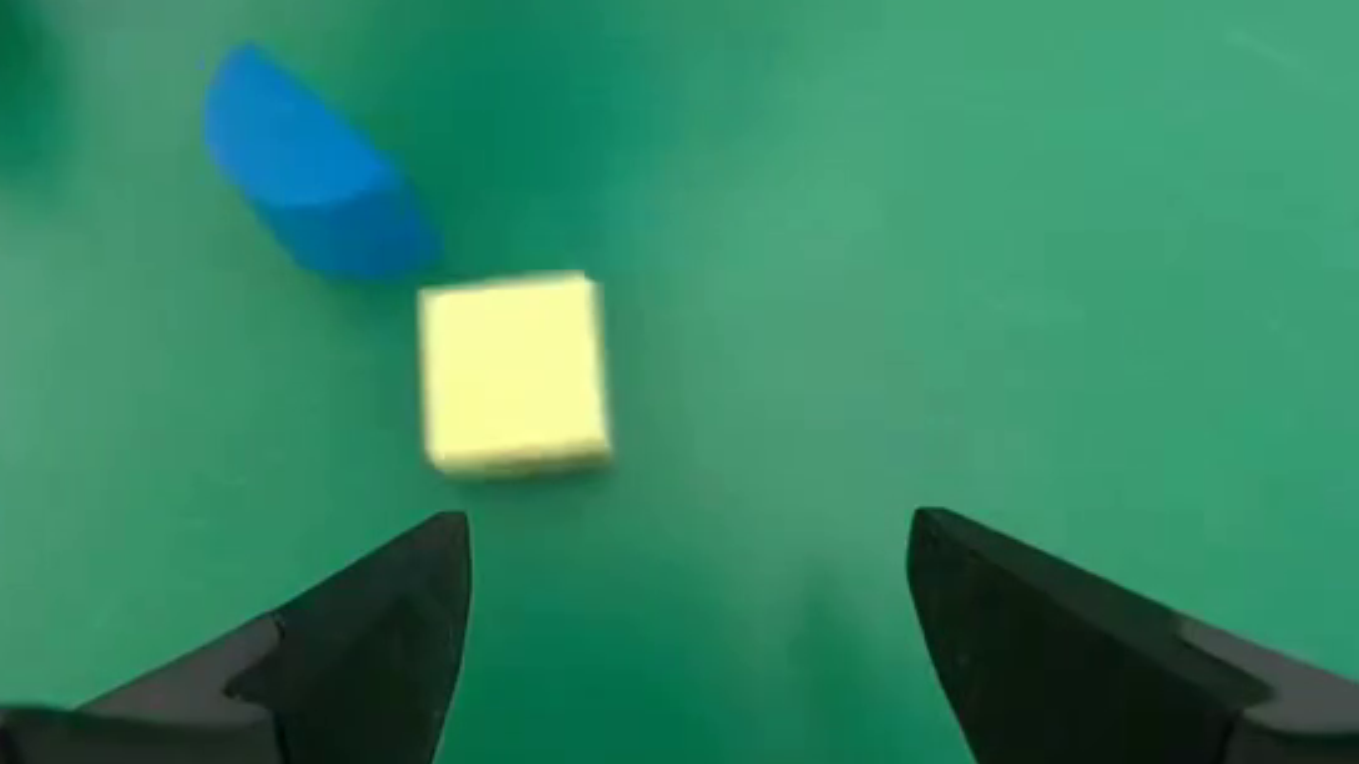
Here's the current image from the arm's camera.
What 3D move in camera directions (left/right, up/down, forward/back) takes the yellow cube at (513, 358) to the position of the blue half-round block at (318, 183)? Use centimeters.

left by 3.3 centimeters, then up by 3.0 centimeters, then back by 0.6 centimeters

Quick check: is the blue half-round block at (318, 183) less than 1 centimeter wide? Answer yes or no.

no

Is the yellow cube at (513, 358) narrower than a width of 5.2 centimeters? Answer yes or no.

yes

